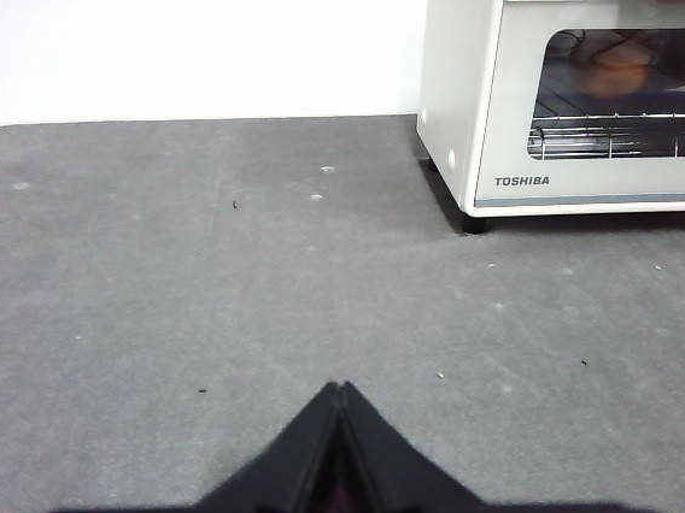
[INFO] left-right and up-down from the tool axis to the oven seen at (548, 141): right: 15.0 centimetres, then up: 3.3 centimetres
